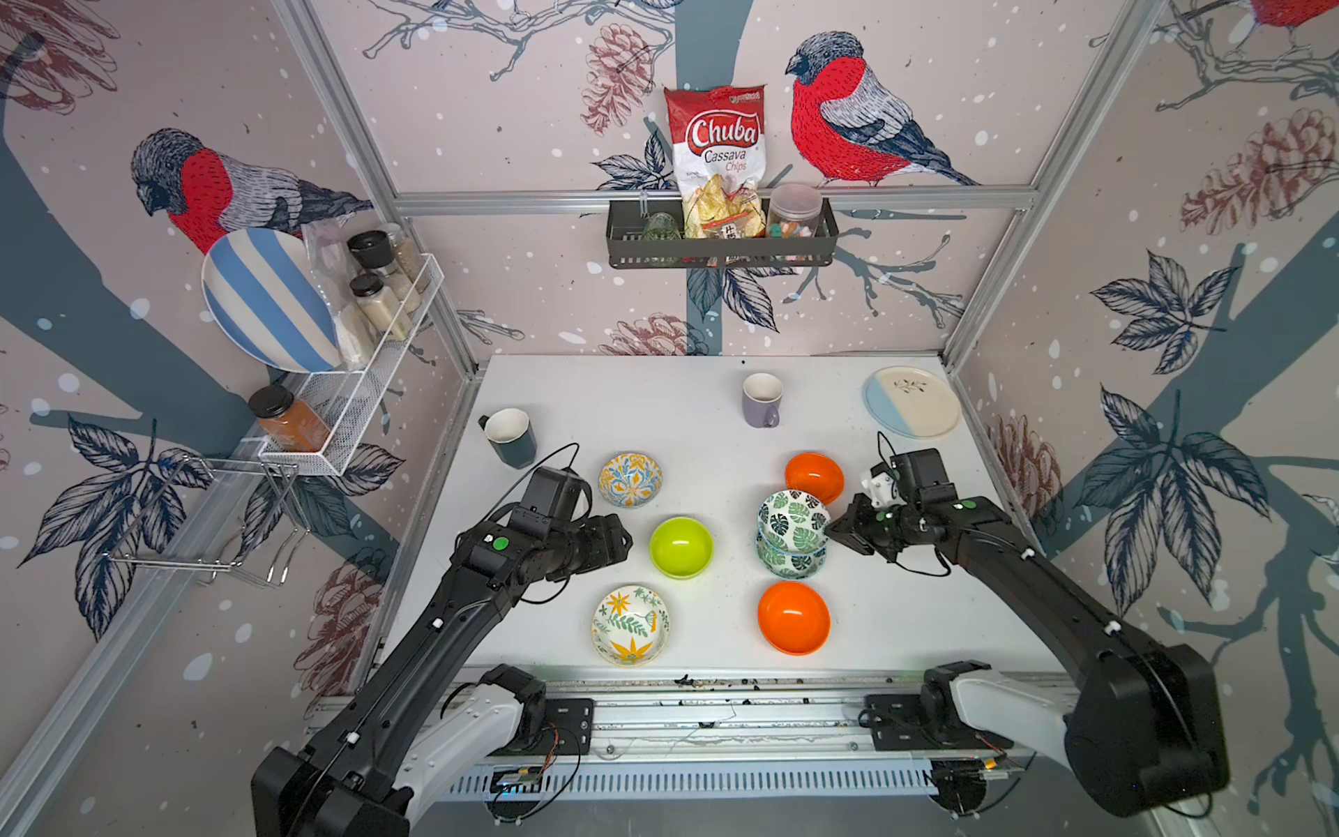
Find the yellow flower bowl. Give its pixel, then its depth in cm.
(631, 626), 82.9 cm
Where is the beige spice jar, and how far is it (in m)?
(379, 300), 0.769 m
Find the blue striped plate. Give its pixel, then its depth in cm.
(264, 290), 67.5 cm
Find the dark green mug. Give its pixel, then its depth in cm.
(508, 431), 101.5 cm
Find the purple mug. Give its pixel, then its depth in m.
(763, 391), 1.101 m
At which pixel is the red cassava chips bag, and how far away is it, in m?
(718, 134), 0.805 m
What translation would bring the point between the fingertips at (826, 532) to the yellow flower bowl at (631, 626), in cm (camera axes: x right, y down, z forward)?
-32.1, 15.1, -0.7
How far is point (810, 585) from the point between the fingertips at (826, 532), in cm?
10.1
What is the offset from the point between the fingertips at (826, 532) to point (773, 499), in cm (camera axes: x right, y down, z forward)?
-8.0, -4.6, 4.4
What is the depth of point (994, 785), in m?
0.702
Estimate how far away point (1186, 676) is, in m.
0.405
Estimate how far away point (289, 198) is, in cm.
73.8
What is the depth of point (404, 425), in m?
1.020
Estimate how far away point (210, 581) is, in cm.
61.1
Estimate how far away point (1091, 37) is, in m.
0.775
